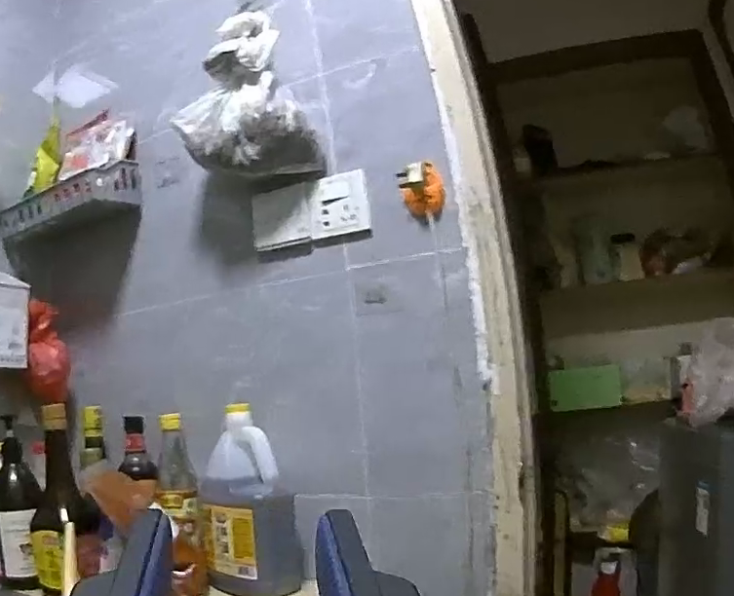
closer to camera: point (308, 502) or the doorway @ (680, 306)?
Point (308, 502).
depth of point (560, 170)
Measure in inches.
~76.7in.
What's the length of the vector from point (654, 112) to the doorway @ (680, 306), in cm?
~67.0cm.
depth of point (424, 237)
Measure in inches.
~30.3in.
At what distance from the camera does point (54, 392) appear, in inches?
~34.5in.
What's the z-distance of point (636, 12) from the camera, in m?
~1.824m.
